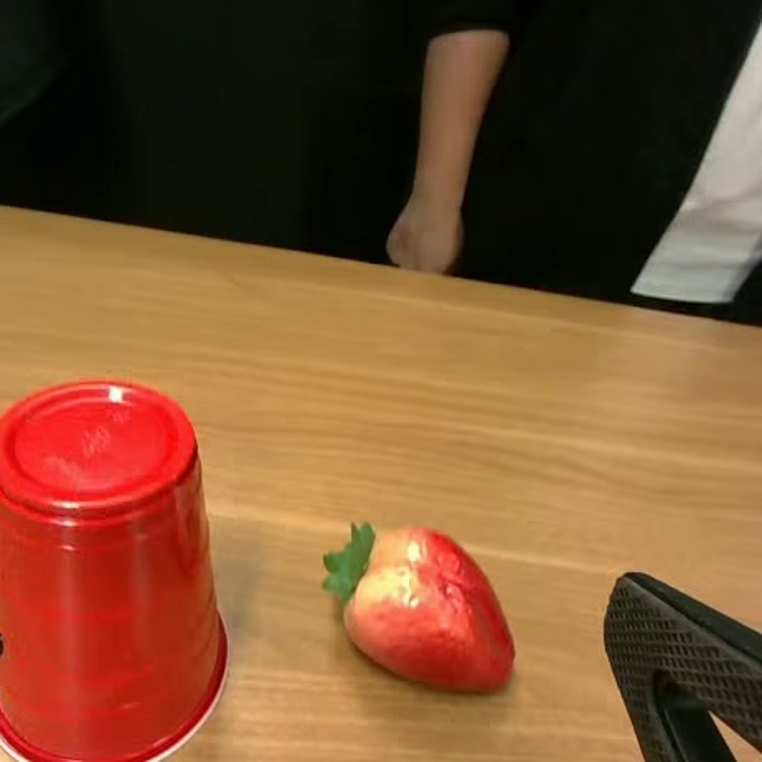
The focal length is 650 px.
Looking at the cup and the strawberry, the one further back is the strawberry.
